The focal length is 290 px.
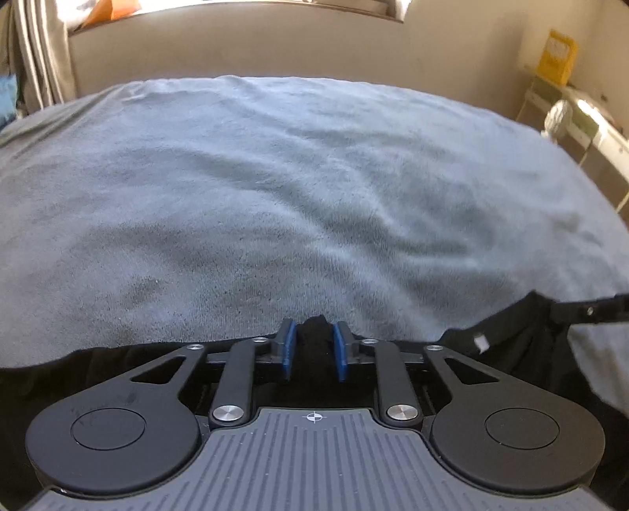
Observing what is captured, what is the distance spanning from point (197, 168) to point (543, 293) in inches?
13.55

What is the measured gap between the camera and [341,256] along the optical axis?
203mm

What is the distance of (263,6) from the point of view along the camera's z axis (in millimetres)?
773

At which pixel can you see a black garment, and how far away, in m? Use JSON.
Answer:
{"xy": [511, 334], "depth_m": 0.160}

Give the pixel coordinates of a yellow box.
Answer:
[558, 54]

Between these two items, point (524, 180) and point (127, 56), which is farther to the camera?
point (127, 56)

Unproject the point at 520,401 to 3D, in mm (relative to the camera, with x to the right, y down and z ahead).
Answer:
(53, 38, 56)

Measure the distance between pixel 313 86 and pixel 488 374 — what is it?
1.590 ft

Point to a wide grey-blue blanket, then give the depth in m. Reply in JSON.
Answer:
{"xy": [274, 196], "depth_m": 0.235}

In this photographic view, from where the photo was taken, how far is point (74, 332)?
5.24 inches

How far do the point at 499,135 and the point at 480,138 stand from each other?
0.09 meters

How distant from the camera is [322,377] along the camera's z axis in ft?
0.43

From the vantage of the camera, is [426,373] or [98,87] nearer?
[426,373]

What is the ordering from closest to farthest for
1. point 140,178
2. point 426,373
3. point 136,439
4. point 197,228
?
1. point 136,439
2. point 426,373
3. point 197,228
4. point 140,178

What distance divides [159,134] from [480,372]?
14.30 inches

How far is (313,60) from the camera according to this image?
0.96 metres

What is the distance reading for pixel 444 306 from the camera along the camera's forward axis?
7.46 inches

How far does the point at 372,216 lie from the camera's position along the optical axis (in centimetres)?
23.4

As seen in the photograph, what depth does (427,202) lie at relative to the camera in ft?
0.86

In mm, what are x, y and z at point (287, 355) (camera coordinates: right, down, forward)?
(-10, 36, 100)
